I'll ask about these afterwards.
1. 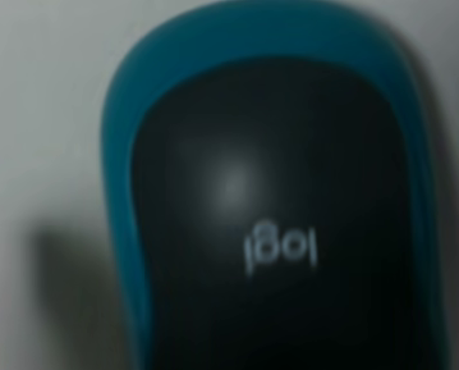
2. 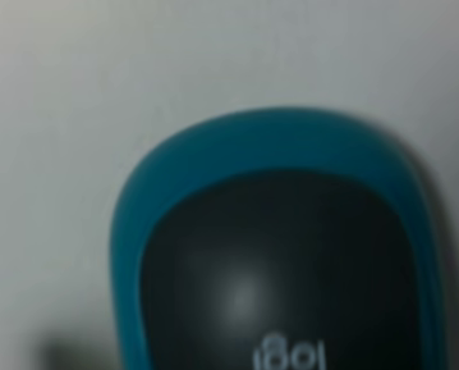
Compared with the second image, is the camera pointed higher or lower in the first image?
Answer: lower
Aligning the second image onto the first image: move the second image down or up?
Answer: up
